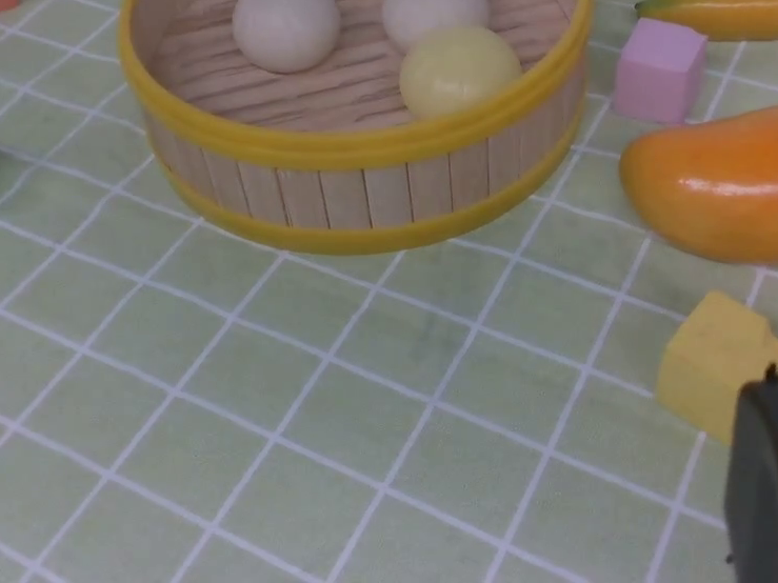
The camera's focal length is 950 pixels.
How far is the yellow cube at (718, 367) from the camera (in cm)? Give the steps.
True size ≈ 4.8 cm
Edges: (678, 416), (762, 316)
Size in pixels = √((762 - 678)² + (416 - 316)²) = 131 px
Distance from the camera = focal length · true size / size in pixels = 950 · 4.8 / 131 = 34.8 cm
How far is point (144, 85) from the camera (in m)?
0.42
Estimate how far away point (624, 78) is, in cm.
46.4
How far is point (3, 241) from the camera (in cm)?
44.8
